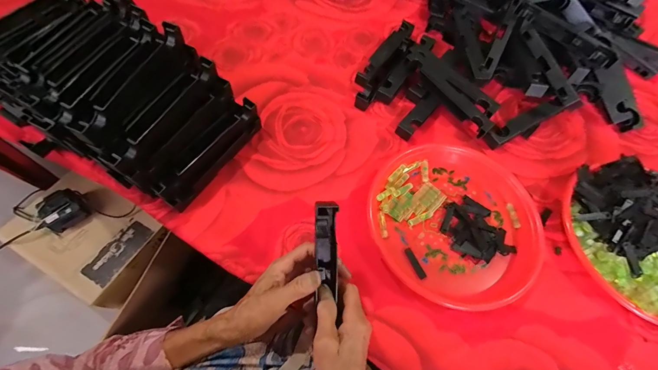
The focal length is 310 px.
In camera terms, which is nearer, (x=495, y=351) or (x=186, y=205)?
(x=495, y=351)

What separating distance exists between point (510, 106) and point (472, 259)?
1.096 ft

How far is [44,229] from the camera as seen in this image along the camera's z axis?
0.71 metres

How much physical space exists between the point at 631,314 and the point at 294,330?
18.71 inches

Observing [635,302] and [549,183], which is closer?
[635,302]

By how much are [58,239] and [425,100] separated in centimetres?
87.8

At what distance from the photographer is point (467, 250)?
448 millimetres

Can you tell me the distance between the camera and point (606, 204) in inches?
18.15

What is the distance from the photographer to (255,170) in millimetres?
505

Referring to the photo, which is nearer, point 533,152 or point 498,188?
point 498,188

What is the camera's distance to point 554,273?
441 mm

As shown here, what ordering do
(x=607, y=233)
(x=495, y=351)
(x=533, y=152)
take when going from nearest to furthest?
(x=495, y=351) → (x=607, y=233) → (x=533, y=152)

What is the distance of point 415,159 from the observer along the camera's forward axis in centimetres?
51.9

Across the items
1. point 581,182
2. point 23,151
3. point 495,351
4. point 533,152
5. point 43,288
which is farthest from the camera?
point 43,288

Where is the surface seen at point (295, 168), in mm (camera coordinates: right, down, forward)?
(-56, -27, 514)

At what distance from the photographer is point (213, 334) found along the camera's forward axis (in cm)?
33.3

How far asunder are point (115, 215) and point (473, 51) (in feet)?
2.91

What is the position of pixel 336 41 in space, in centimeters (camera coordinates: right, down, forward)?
(1.6, -30.5, 65.3)

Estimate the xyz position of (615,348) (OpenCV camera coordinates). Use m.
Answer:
(0.388, 0.221, 0.415)

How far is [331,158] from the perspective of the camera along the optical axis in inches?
20.71

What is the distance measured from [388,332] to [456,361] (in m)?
0.09

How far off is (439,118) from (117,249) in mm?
774

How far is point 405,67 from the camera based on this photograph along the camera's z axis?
1.908ft
